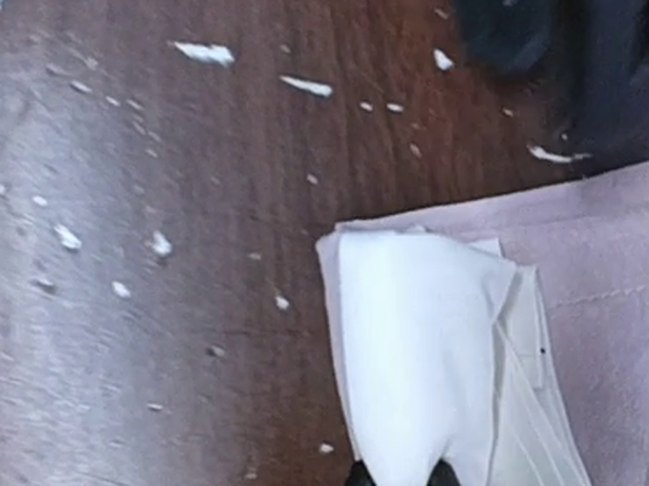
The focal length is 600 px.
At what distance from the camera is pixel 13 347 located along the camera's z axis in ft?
0.36

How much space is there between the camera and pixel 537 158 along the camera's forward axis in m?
0.12

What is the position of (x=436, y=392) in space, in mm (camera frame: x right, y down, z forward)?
(18, 24, 93)

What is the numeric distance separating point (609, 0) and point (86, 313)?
0.350 ft

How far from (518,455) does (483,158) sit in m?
0.06

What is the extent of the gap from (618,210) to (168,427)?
0.10 m

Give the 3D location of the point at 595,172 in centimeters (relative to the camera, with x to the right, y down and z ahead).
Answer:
(5.9, -1.5, 12.0)

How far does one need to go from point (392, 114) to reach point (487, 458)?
6.9 centimetres

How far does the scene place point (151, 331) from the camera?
0.371ft

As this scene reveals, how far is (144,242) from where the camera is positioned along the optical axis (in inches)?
4.48

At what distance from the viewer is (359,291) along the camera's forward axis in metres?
0.10

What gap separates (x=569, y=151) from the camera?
0.393 ft

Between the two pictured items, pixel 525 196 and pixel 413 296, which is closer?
pixel 413 296

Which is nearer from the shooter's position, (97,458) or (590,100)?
(590,100)

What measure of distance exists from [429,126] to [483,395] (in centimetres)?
5.5

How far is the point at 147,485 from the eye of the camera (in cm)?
11.0

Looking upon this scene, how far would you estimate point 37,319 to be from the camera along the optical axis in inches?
4.39

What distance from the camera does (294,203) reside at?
0.380 feet

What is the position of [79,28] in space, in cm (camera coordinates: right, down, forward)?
(-5.4, -4.4, 11.5)

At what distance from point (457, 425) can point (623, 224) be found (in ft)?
0.19

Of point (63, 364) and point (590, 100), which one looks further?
point (63, 364)
